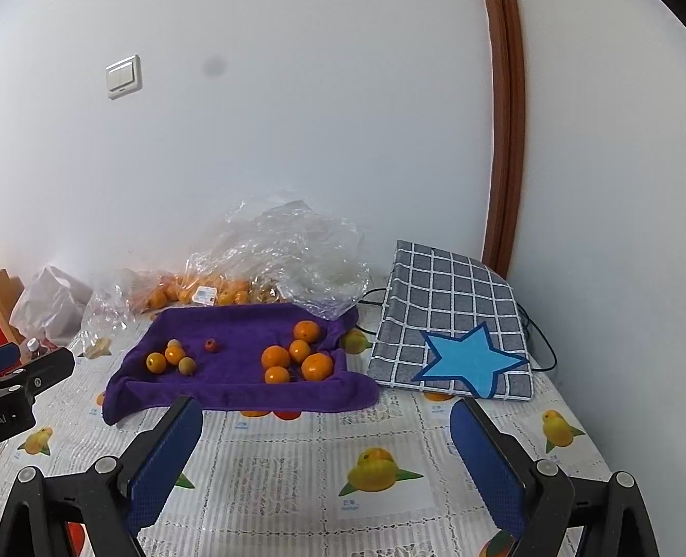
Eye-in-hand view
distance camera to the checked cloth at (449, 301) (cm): 52.5
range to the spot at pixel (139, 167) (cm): 57.2
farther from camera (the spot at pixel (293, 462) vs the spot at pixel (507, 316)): spot at pixel (507, 316)
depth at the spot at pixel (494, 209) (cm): 65.6
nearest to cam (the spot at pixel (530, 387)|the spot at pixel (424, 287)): spot at pixel (530, 387)
